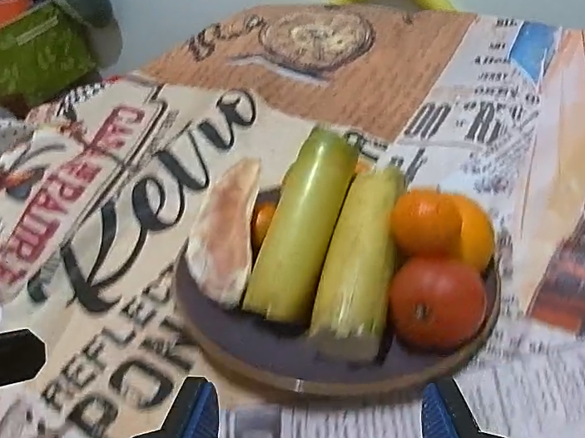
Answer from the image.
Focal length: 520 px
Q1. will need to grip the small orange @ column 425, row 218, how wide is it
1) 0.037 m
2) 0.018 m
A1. 1)

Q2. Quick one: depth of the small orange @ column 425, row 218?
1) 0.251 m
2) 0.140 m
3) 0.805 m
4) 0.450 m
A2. 1)

